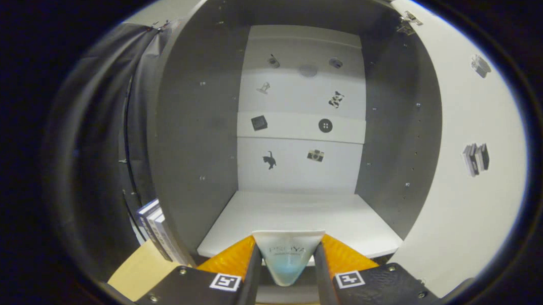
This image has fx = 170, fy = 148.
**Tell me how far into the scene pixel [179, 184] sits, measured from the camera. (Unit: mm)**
187 millimetres

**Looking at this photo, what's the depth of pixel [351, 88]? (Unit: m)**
0.398 metres

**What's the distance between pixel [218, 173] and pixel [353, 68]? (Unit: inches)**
19.1 inches

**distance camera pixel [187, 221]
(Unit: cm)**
19.2 centimetres

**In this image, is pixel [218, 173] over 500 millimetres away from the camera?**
No

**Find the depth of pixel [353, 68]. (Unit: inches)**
15.3 inches

